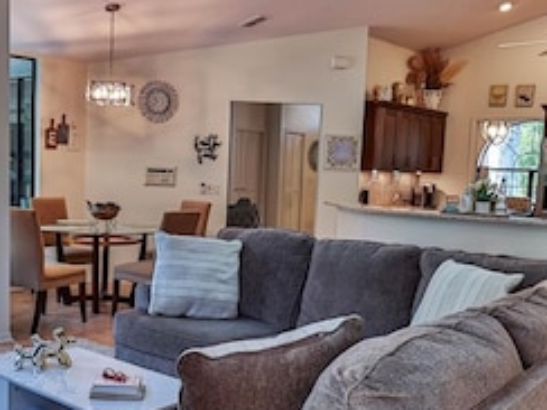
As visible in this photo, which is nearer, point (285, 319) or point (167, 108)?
point (285, 319)

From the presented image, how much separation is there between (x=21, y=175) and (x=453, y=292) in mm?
6013

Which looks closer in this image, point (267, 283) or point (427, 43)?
point (267, 283)

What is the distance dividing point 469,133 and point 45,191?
17.1ft

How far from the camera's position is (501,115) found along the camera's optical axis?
8540 mm

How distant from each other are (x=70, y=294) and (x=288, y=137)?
422 cm

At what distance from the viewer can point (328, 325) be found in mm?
1882

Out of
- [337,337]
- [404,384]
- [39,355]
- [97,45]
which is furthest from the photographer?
[97,45]

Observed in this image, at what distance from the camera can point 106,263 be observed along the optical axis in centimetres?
621

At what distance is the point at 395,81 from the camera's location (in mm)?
7971

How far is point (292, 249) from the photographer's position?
3.96m

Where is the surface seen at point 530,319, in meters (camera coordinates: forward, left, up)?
(2.00, -0.71, -0.33)

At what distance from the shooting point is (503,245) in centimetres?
533

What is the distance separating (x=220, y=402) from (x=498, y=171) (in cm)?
767

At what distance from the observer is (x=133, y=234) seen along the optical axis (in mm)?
6029

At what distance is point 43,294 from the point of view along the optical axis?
17.2 ft

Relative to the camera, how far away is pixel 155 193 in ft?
26.3

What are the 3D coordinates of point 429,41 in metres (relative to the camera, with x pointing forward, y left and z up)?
(8.26, -1.77, 1.88)

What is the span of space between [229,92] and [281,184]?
2009 millimetres

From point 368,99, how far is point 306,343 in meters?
5.88

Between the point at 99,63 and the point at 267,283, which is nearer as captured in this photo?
the point at 267,283

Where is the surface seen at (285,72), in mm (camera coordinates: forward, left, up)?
(7576, -104, 1431)

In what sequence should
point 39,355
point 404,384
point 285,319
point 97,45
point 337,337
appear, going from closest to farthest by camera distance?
point 404,384 < point 337,337 < point 39,355 < point 285,319 < point 97,45
